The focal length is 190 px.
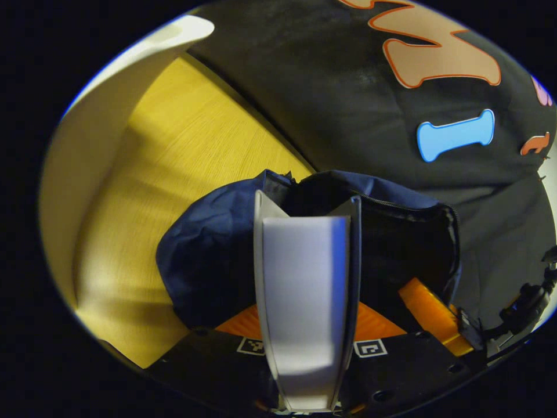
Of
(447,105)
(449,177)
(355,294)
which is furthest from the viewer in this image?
(449,177)

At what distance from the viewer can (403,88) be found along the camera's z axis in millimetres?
211

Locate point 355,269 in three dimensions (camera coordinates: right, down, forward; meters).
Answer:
(0.027, 0.025, 0.059)

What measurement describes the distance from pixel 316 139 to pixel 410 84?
25.6 cm

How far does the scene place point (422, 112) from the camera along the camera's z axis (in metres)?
0.23

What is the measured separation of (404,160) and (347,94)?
210mm

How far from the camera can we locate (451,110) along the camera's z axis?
0.19 m

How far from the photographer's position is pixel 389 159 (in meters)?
0.35

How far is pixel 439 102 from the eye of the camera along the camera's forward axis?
0.19 m

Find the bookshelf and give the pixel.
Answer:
(98, 110)

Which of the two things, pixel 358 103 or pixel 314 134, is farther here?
pixel 314 134

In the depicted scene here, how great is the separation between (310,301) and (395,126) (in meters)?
0.39

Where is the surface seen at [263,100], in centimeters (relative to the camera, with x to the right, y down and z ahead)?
(-4.7, -26.9, 34.6)

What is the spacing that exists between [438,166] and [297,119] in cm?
35.6

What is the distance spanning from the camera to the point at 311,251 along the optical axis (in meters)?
0.06

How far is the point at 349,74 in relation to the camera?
0.766 ft

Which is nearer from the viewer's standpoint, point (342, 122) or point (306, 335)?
point (306, 335)

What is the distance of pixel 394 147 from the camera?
12.70 inches
